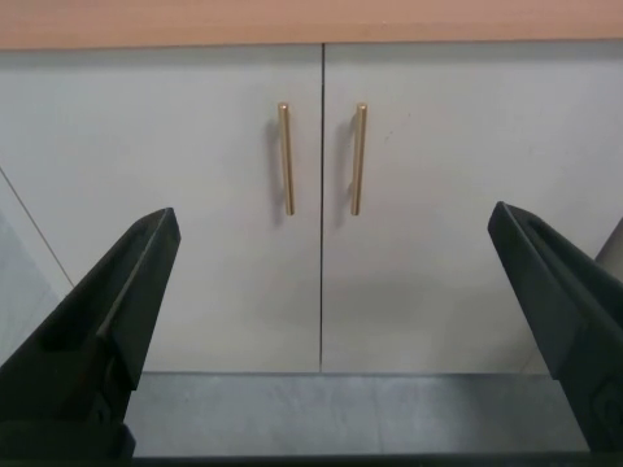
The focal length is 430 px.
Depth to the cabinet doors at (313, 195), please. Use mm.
506 mm
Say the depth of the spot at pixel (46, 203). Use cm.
51.4 cm
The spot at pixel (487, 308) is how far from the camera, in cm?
67.1 cm
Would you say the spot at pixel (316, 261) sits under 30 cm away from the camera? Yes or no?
no
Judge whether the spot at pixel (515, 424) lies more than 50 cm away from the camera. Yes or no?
yes
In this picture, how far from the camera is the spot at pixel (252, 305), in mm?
661 mm
